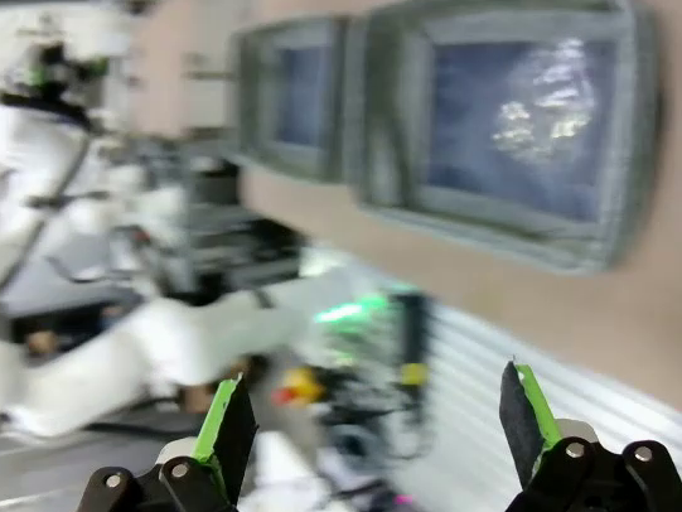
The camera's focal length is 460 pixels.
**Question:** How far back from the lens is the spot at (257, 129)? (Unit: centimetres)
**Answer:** 78.8 centimetres

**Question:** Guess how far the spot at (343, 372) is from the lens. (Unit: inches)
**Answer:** 36.3 inches

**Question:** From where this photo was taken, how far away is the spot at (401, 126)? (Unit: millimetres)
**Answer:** 503 millimetres

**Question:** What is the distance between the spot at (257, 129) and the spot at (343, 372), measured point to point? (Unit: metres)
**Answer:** 0.503 metres

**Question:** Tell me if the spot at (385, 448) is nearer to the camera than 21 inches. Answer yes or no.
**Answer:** no

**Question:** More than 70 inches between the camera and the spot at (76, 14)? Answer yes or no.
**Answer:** yes

